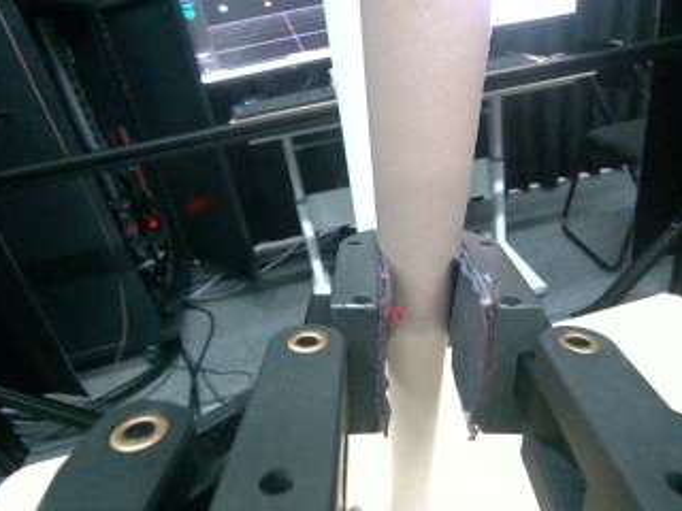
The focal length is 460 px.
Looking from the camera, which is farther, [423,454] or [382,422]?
[423,454]

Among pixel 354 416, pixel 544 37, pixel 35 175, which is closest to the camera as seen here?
pixel 354 416

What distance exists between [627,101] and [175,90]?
1832 millimetres

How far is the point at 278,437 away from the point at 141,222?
6.307 ft

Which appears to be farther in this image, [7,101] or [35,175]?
[7,101]

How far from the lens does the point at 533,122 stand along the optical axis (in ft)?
7.555

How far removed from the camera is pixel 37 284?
1.530 m

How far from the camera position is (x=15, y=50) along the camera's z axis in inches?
48.74

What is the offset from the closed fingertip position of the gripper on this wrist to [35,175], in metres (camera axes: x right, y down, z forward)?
(-0.651, -0.174, 0.890)

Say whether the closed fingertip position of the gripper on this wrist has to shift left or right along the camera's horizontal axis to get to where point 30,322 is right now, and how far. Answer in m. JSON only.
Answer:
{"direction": "left", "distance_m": 0.845}

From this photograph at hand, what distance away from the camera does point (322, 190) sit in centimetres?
184.1

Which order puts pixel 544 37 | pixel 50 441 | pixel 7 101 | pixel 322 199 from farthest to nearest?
pixel 544 37, pixel 322 199, pixel 50 441, pixel 7 101

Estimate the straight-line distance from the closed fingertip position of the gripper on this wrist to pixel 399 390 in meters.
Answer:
0.027

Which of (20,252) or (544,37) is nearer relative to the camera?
(20,252)

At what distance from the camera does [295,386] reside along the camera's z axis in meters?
0.063

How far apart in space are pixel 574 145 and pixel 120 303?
225.5 cm

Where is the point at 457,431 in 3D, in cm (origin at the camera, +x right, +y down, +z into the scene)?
(11.4, 17.2, 44.5)

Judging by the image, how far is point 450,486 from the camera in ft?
1.300

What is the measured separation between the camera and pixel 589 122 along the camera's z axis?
2.324 metres

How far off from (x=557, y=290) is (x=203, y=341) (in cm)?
131.1

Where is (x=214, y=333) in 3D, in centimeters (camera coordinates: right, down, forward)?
(-46.7, 28.9, 175.7)

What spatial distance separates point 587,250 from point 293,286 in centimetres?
122.2

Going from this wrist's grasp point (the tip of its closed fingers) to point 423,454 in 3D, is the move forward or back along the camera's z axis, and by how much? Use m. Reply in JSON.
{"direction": "forward", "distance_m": 0.024}

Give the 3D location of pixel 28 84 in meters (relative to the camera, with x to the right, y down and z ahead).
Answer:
(-0.823, -0.455, 1.277)

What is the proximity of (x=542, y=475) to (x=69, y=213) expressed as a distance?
1.627 metres

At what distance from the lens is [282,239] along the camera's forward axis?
224.2 centimetres

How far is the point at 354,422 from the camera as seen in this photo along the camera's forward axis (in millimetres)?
83
